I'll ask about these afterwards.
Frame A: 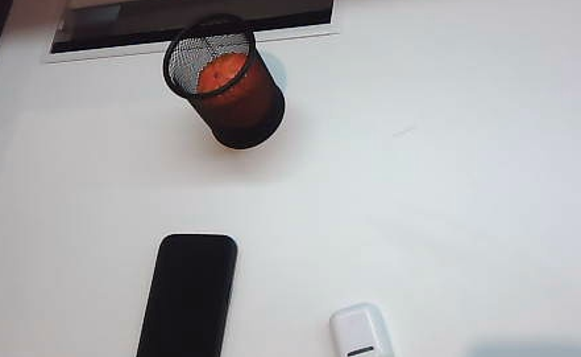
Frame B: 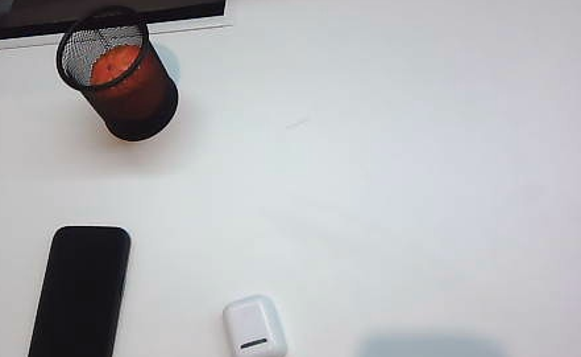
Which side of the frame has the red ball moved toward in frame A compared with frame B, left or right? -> right
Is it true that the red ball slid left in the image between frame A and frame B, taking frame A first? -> yes
